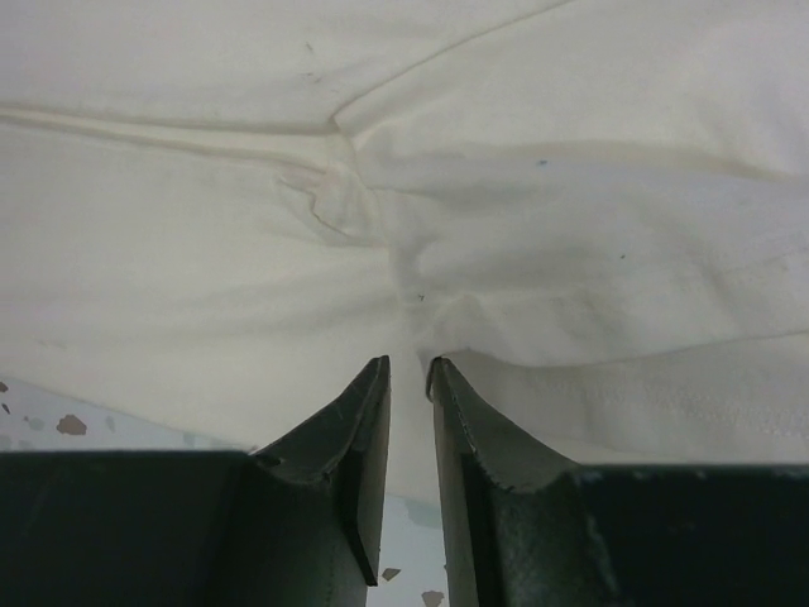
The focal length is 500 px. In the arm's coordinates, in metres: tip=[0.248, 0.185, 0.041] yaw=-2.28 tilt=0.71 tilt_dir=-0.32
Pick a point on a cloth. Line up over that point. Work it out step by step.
Cloth: at (262, 196)
Spot straight below the gripper: (430, 351)
Offset right in the image ≈ -0.065 m
Offset up in the image ≈ 0.051 m
Image right, in the arm's axes = (cos(yaw), sin(yaw)) = (cos(-2.28), sin(-2.28)) = (-0.651, -0.759)
Image up, in the arm's axes = (-sin(yaw), cos(yaw)) = (0.759, -0.651)
Move = offset right * image right + offset up * image up = -0.065 * (-0.651, -0.759) + 0.051 * (0.759, -0.651) = (0.081, 0.016) m
Goal = tip + move = (0.248, 0.185) + (0.081, 0.016) = (0.329, 0.201) m
Distance to move = sqrt(0.081^2 + 0.016^2) = 0.083 m
Lined up before moving (within 0.02 m)? 0.083 >= 0.02, so no
